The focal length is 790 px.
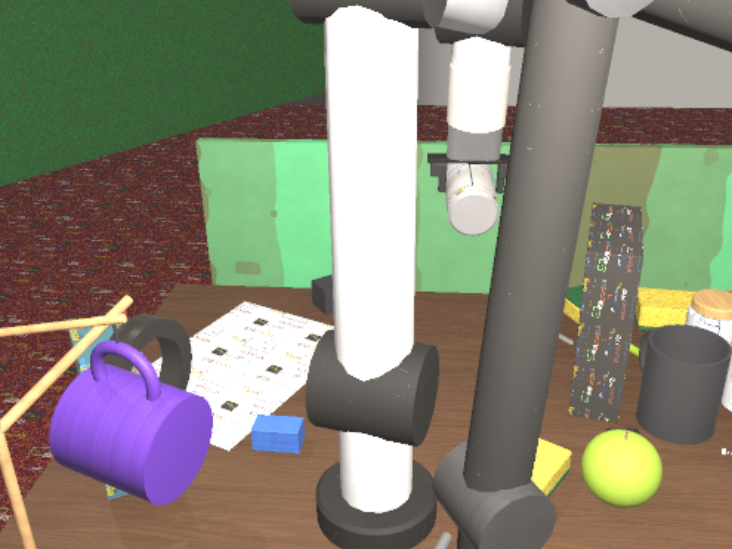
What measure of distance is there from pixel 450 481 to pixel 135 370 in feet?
1.155

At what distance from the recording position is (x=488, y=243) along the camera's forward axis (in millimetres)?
1427

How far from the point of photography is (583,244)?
1409 mm

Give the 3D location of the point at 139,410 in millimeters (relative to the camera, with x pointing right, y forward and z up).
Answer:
(-158, 550, -95)

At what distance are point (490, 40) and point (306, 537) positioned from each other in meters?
0.580

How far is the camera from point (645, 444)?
2.579ft

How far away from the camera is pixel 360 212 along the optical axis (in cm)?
62.5

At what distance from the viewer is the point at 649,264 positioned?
141.2cm

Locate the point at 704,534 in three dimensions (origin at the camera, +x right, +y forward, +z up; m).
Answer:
(0.333, 0.769, -0.256)

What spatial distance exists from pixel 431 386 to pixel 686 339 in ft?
1.229

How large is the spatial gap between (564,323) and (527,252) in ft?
2.240

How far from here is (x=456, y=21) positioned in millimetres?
754

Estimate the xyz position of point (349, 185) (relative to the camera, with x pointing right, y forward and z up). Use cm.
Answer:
(-1.3, 62.0, 7.0)

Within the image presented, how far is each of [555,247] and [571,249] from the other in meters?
0.016

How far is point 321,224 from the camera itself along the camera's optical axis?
1445 millimetres

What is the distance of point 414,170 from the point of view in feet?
2.095

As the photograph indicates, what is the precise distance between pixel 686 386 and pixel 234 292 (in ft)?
2.272

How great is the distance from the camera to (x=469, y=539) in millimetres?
579
